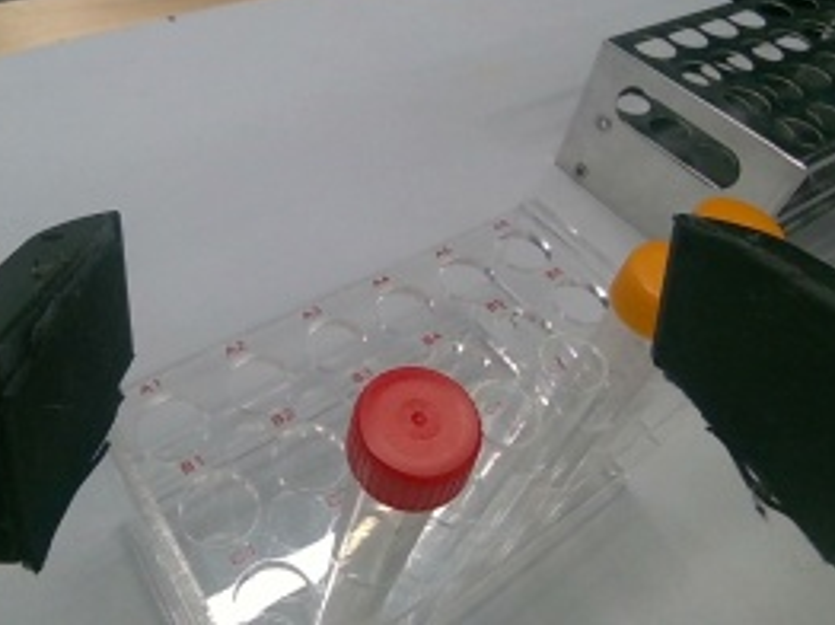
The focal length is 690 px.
Which object has the greater depth, the red cap at column 412, row 441 or the perforated metal rack at column 779, row 97?
(1) the red cap (2) the perforated metal rack

(2) the perforated metal rack

What does the red cap at column 412, row 441 measure across?

1.9 cm

